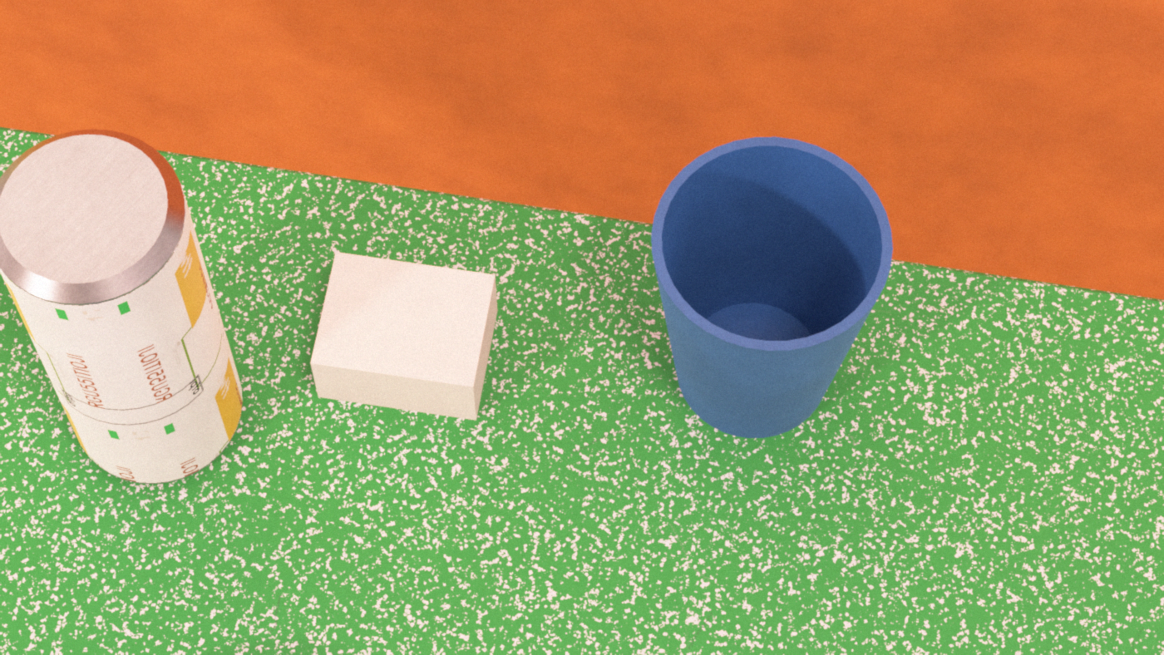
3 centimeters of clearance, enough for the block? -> no
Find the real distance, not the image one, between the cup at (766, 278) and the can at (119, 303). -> 21.9 centimeters
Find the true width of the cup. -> 6.6 centimeters
